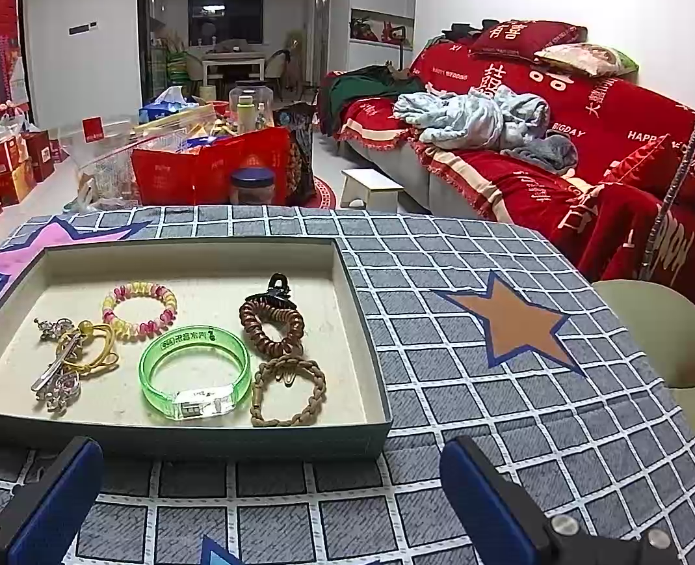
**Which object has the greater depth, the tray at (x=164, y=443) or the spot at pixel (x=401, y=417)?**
The spot at pixel (x=401, y=417)

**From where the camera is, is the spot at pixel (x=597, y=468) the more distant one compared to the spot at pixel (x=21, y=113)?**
No

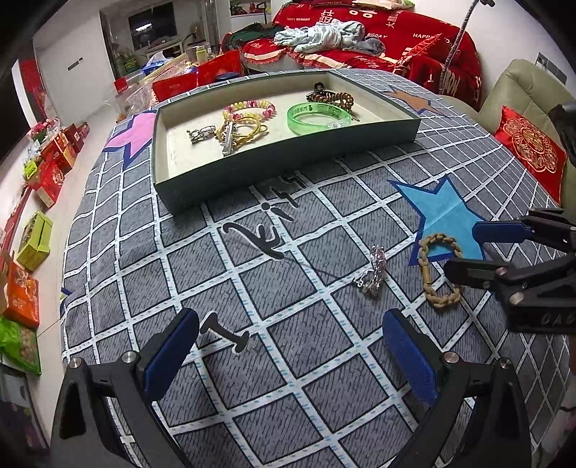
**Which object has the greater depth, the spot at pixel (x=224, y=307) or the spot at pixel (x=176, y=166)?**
The spot at pixel (x=176, y=166)

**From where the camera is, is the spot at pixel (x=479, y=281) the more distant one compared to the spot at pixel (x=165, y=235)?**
No

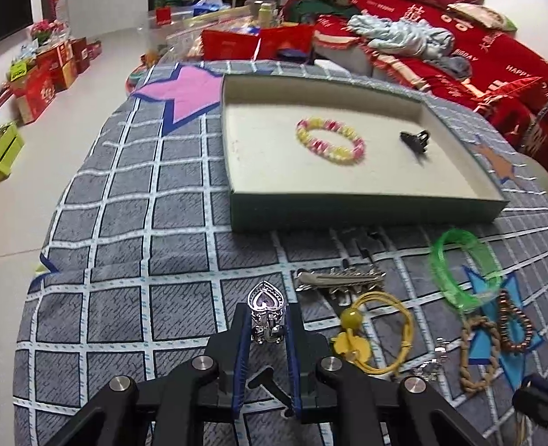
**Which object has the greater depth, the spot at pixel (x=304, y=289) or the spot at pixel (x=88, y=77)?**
The spot at pixel (x=88, y=77)

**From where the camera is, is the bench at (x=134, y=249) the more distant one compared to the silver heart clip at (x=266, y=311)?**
Yes

